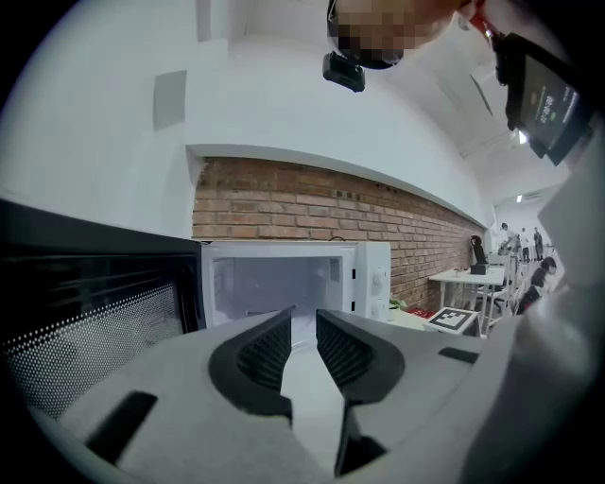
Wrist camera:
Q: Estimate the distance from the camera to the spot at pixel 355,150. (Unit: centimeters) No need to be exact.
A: Depth: 64 cm.
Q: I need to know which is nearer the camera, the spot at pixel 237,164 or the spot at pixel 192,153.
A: The spot at pixel 192,153 is closer.
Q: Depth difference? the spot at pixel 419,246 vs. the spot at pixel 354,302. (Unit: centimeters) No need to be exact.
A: Looks like 65 cm.
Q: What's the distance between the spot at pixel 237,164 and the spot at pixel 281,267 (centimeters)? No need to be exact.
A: Approximately 56 cm.
